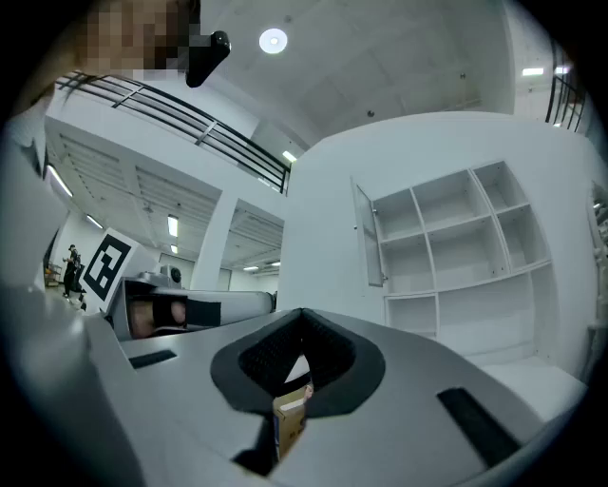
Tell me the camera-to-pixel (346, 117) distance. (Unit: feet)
8.8
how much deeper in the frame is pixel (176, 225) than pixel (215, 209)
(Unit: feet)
2.1
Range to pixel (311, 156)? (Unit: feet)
7.2
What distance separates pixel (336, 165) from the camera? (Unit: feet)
5.4
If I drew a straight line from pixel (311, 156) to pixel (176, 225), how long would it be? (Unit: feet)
8.7
